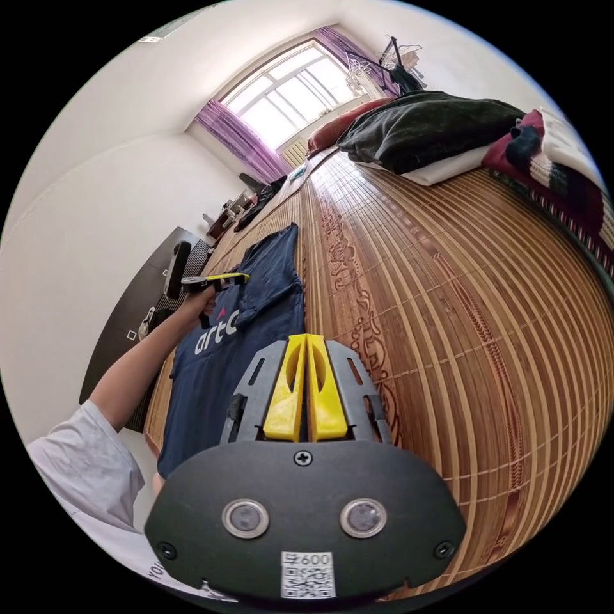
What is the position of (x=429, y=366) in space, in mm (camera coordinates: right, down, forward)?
(94, 39, 113)

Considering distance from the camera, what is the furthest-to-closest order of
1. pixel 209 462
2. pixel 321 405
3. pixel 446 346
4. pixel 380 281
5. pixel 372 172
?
1. pixel 372 172
2. pixel 380 281
3. pixel 446 346
4. pixel 321 405
5. pixel 209 462

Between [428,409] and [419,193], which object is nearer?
[428,409]

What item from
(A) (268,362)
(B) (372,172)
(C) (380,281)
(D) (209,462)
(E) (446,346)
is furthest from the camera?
(B) (372,172)

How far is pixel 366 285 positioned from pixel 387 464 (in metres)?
0.179

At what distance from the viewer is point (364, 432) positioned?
0.053 metres

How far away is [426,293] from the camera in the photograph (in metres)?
0.140

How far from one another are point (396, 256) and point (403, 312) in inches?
2.89

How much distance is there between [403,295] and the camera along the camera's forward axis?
0.155 meters

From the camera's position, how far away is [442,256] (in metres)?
0.143

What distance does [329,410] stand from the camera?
63 mm

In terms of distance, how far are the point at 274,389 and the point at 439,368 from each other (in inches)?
4.64

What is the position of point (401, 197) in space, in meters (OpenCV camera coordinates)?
(0.153, -0.183, 0.224)

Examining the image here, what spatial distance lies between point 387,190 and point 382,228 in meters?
0.118

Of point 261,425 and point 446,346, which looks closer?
point 261,425

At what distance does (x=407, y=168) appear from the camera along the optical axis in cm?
22.1

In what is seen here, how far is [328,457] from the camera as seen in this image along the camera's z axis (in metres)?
0.041

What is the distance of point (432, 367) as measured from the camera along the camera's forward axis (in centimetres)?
11.1

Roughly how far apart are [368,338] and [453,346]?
76mm

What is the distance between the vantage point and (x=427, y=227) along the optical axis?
16.9cm

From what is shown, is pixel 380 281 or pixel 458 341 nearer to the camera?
pixel 458 341

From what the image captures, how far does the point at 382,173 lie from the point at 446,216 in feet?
0.792

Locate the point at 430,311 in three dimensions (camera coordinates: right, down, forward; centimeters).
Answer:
(10.7, -0.2, 13.1)
